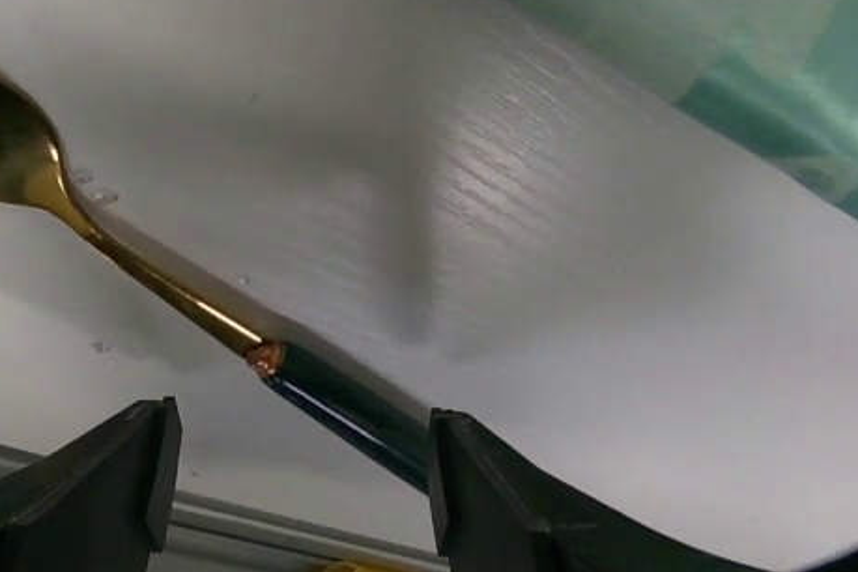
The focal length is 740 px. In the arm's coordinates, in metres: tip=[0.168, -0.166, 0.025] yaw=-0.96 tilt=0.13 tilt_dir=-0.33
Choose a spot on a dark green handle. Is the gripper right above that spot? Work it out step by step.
Dark green handle: pixel (350, 415)
Spot straight below the gripper: (294, 390)
Gap right in the image ≈ 0.012 m
Gap up in the image ≈ -0.011 m
Image right, in the arm's axes = (cos(yaw), sin(yaw)) = (cos(-0.96), sin(-0.96)) = (0.574, -0.819)
Image up, in the arm's axes = (-sin(yaw), cos(yaw)) = (0.819, 0.574)
Move = gap right × image right + gap up × image up = 0.012 × (0.574, -0.819) + (-0.011) × (0.819, 0.574) = (-0.002, -0.016) m
Target = tip + move = (0.168, -0.166) + (-0.002, -0.016) = (0.166, -0.182) m
Length of the move = √((-0.002)² + (-0.016)²) = 0.016 m
Lined up (within 0.02 m)? 0.016 < 0.02, so yes
